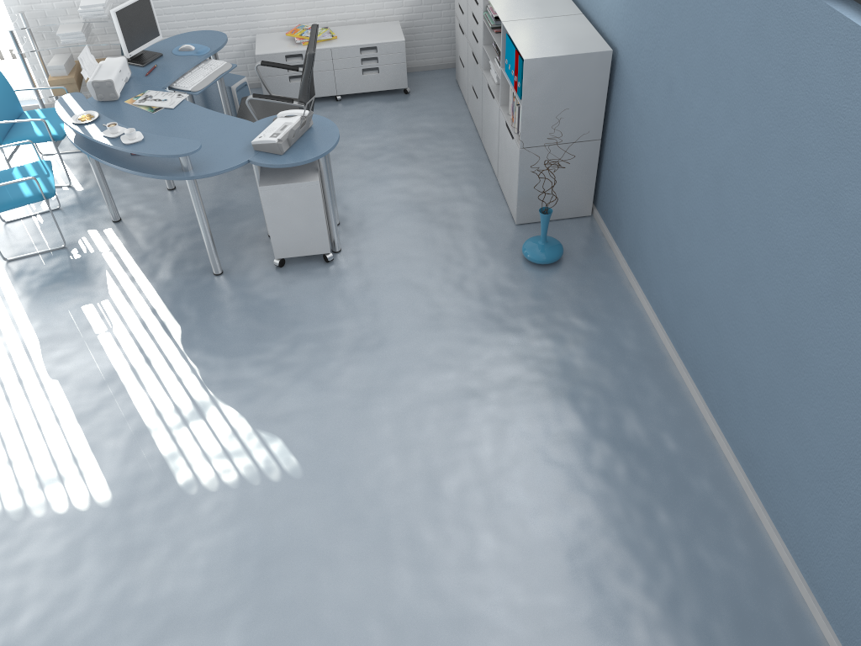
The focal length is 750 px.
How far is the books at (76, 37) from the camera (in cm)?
596.3
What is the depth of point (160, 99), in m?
4.887
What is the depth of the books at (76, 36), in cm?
597.3
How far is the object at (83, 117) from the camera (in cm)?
442.9
